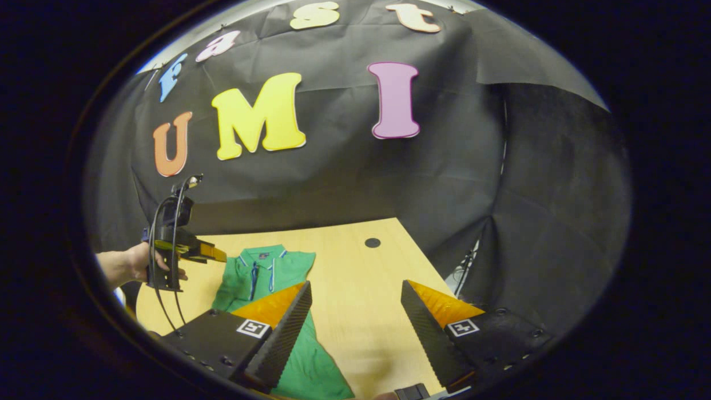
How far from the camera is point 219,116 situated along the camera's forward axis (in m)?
0.471

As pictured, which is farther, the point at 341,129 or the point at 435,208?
the point at 435,208

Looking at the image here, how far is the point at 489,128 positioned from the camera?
0.546 metres

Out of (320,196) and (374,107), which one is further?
(320,196)

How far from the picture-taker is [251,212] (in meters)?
0.648

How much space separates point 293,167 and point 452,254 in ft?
2.639

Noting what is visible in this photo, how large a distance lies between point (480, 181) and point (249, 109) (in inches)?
34.77

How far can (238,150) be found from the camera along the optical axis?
540 millimetres

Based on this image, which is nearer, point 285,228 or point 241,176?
point 241,176

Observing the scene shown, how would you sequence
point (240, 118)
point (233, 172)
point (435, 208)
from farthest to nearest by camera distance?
point (435, 208)
point (233, 172)
point (240, 118)

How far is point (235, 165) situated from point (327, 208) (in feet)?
1.280

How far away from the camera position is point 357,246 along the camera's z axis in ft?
1.937

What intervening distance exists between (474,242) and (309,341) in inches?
32.82

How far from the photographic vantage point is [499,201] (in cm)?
62.1

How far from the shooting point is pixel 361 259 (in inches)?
21.01

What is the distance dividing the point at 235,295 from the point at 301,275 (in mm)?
200

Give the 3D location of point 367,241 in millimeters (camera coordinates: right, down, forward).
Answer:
(41, 155, 616)

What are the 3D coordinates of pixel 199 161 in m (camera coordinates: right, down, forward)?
(-0.602, -0.194, 0.531)

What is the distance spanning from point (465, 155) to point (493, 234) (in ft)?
1.349

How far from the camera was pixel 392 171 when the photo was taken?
2.089ft

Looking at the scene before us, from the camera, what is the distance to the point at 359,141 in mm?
571

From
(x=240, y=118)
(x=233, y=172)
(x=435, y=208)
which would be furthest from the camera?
(x=435, y=208)

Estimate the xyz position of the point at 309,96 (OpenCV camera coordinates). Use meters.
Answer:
(-0.138, -0.368, 0.489)
